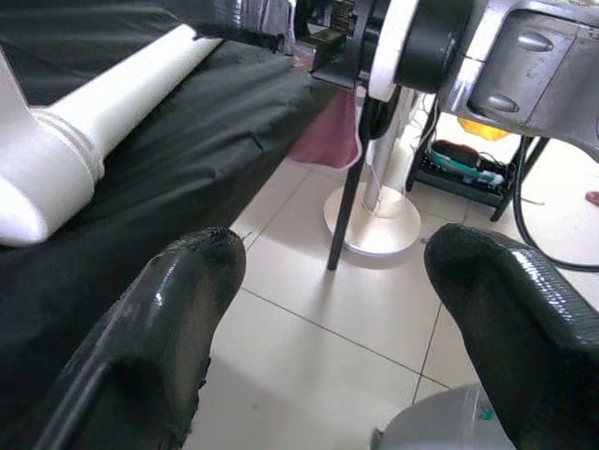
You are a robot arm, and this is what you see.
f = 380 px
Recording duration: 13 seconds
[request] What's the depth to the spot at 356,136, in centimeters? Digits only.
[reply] 68.4
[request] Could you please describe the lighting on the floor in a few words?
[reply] Bright, with some glare
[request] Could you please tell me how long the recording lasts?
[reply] The recording lasts 13 seconds.
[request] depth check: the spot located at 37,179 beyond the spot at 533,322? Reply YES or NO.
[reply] YES
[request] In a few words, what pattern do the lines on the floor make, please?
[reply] A grid of large tiles
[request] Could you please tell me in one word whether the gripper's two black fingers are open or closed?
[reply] Open
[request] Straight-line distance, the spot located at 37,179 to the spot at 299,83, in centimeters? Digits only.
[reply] 25.0
